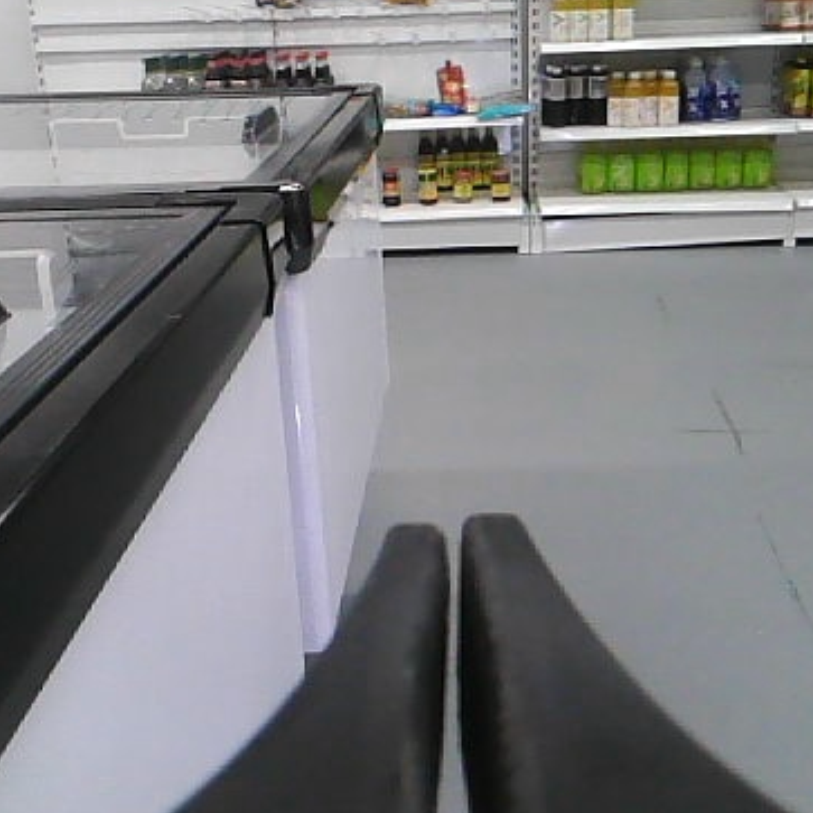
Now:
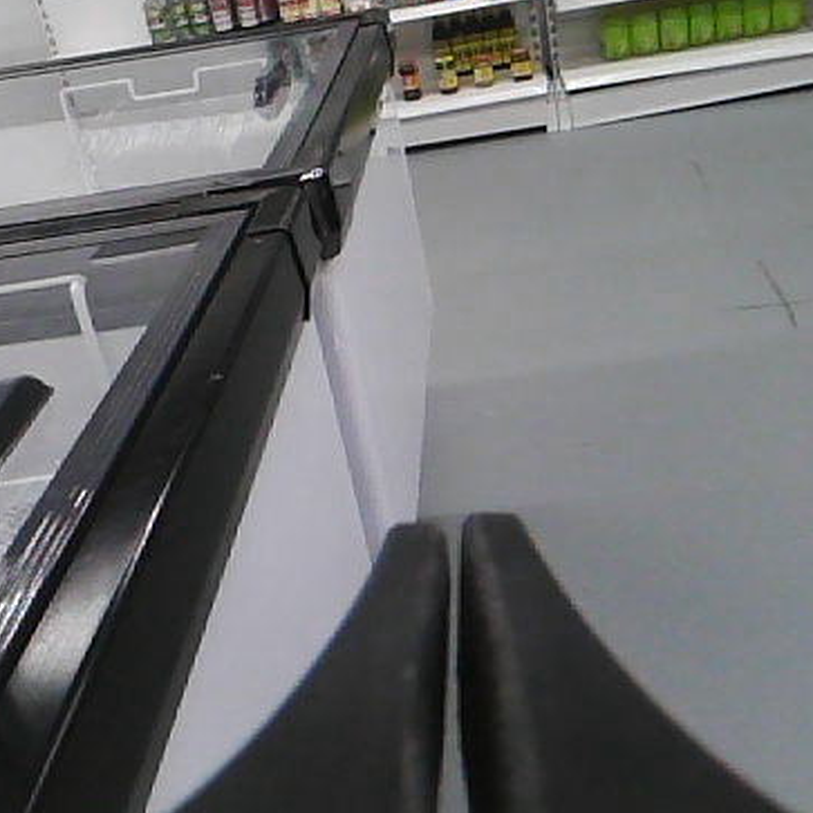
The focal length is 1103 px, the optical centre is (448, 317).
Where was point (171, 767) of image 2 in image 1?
[76, 665]
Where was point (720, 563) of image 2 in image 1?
[646, 668]
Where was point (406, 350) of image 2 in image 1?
[358, 405]
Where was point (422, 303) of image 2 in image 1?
[378, 372]
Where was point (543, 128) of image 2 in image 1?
[514, 248]
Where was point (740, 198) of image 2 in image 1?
[698, 332]
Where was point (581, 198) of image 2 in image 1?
[544, 315]
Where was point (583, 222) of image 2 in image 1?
[544, 338]
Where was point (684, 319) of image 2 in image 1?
[633, 435]
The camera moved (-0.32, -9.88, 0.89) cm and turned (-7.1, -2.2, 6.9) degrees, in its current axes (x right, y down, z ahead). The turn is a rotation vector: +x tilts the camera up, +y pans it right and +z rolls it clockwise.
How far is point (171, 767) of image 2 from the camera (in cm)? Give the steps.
Same point in image 1: (76, 665)
Lens distortion: small
With the camera's turn undone = (76, 665) rotated by (7.1, 2.2, -6.9) degrees = (168, 554)
Parallax in y = 554 - 767 = -213 px
Pixels from centre = 554 - 317 = 237 px
Depth = (focal length · move down - pixels from centre · move ahead) / parallax = (1103 · (-9.88) - 237 · 0.89) / (-213) = (-10897.64 - 210.93) / (-213) = -11108.57 / (-213) = 52.2 cm
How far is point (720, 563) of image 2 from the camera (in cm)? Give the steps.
Same point in image 1: (646, 668)
Lens distortion: small
With the camera's turn undone = (646, 668) rotated by (7.1, 2.2, -6.9) degrees = (715, 497)
Parallax in y = 497 - 563 = -66 px
Pixels from centre = 497 - 317 = 180 px
Depth = (focal length · move down - pixels from centre · move ahead) / parallax = (1103 · (-9.88) - 180 · 0.89) / (-66) = (-10897.64 - 160.2) / (-66) = -11057.84 / (-66) = 167.5 cm
